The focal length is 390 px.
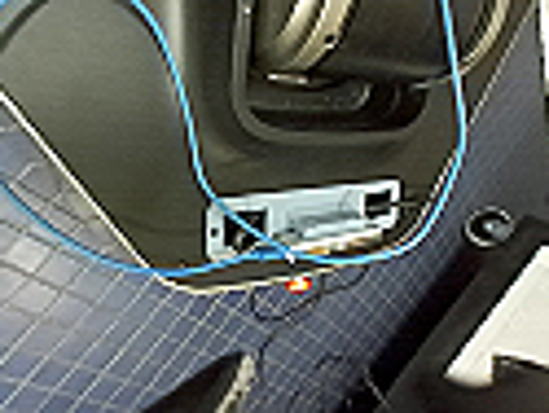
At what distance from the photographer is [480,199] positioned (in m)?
1.225

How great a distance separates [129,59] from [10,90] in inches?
2.60

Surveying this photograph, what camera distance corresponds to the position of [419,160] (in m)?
0.424

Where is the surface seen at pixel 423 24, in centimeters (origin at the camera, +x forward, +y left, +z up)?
(25.4, -9.7, 11.8)

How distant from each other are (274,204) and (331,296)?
27.88 inches

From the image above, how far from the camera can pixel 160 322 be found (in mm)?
730

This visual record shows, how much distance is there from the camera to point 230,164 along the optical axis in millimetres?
303

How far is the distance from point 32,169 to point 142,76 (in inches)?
14.39

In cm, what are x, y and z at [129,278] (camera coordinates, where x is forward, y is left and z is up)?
(66.2, 24.0, -12.1)

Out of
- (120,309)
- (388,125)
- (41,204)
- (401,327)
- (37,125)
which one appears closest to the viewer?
(37,125)

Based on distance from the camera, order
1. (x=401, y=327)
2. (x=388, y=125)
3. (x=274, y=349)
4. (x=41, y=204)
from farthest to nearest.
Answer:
(x=401, y=327) > (x=274, y=349) > (x=41, y=204) > (x=388, y=125)

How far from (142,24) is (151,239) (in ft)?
0.463

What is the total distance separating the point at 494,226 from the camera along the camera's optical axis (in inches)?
45.20

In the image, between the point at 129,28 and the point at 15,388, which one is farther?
the point at 15,388

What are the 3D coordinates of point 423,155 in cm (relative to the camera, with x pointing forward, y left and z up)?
(42.6, -16.4, 5.5)

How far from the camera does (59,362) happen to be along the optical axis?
0.648 metres

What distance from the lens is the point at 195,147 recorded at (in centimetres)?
27.9

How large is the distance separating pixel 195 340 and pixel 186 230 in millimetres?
558

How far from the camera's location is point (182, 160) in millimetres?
284

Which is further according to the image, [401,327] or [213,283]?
[401,327]

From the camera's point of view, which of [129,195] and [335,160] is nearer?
[129,195]

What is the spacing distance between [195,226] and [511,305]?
98.7 centimetres

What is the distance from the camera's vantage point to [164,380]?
783 millimetres
